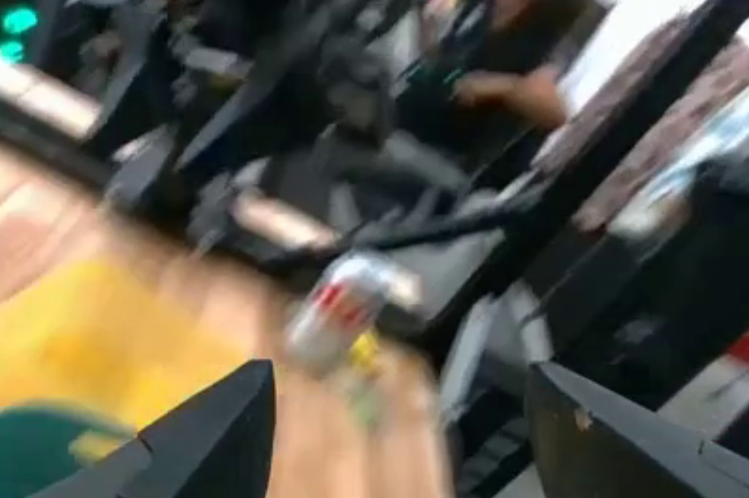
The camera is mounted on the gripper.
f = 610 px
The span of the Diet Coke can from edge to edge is 66 mm.
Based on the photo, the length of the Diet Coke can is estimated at 134 mm.
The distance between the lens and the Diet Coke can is 582 mm.
